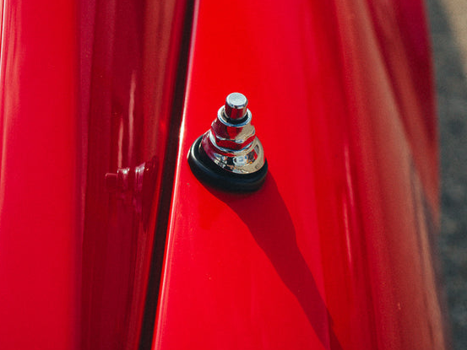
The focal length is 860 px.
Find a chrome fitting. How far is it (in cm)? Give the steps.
Pixel: (230, 150)
Endpoints: (229, 189), (232, 93)
Size in the image = sqrt((232 - 229)^2 + (189 - 93)^2) = 96 px
Physical size ≈ 4.0 cm
Depth = focal length * physical size / size in the image = 860 * 4.0 / 96 = 35.8 cm
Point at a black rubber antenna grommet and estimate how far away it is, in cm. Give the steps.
Pixel: (221, 175)
Endpoints: (188, 158), (259, 187)
Size in the image = sqrt((259 - 188)^2 + (187 - 158)^2) = 77 px
Physical size ≈ 3.2 cm
Depth = focal length * physical size / size in the image = 860 * 3.2 / 77 = 35.7 cm
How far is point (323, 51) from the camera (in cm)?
42.7
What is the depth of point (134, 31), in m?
0.390
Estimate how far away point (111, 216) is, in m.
0.341
